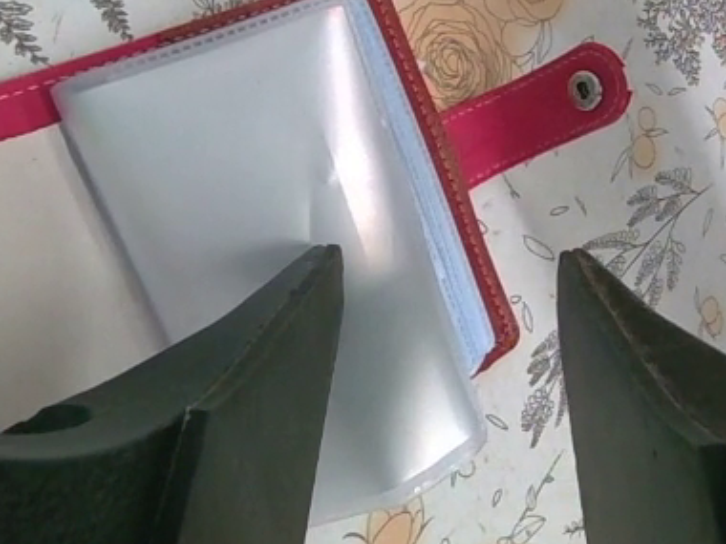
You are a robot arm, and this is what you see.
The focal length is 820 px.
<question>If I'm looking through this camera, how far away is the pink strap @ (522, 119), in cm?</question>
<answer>21.2 cm</answer>
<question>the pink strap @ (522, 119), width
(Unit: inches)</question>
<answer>0.8 in</answer>
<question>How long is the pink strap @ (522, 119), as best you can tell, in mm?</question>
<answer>48 mm</answer>
